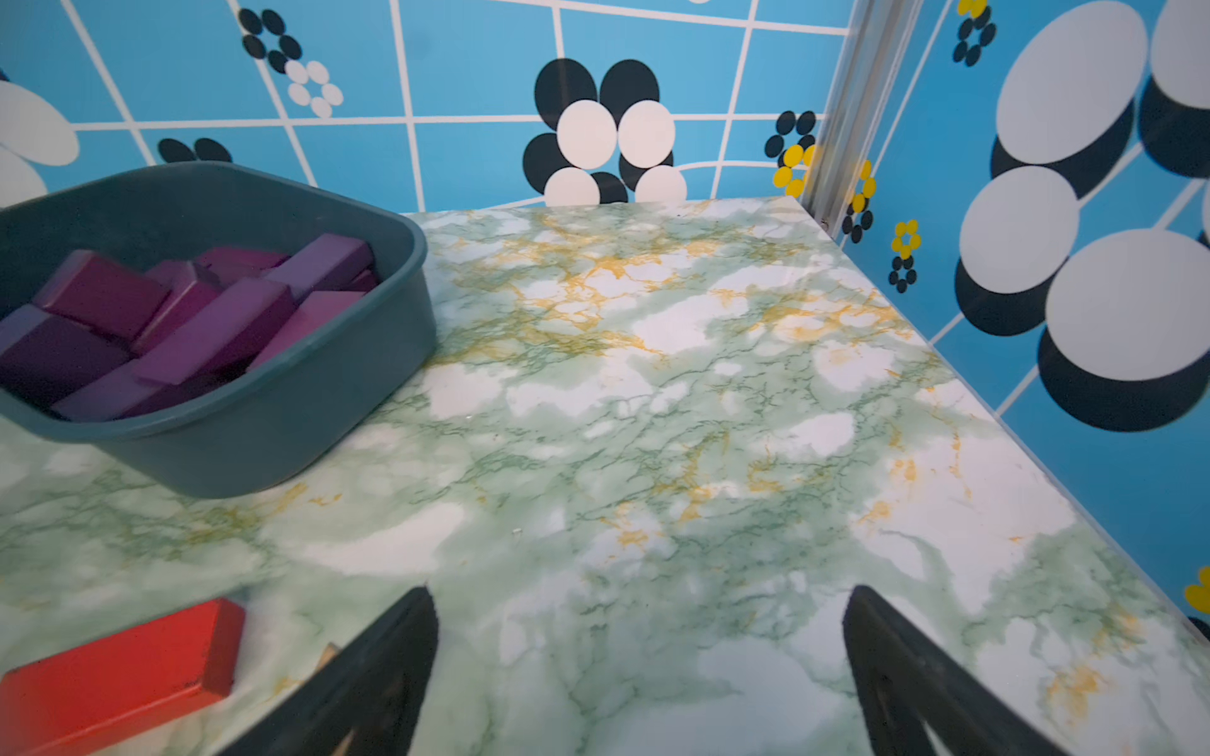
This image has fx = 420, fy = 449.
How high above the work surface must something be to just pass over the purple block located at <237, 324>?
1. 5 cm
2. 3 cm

1

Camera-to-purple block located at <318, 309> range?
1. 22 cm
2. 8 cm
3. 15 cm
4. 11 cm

1

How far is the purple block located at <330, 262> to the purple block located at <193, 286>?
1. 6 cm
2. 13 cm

1

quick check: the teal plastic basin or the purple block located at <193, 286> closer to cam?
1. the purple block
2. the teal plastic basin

2

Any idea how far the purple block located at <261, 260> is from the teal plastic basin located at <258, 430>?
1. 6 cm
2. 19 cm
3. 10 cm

2

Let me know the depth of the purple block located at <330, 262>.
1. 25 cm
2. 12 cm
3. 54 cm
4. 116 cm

1

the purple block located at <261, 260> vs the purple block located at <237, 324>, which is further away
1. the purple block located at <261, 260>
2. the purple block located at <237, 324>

1

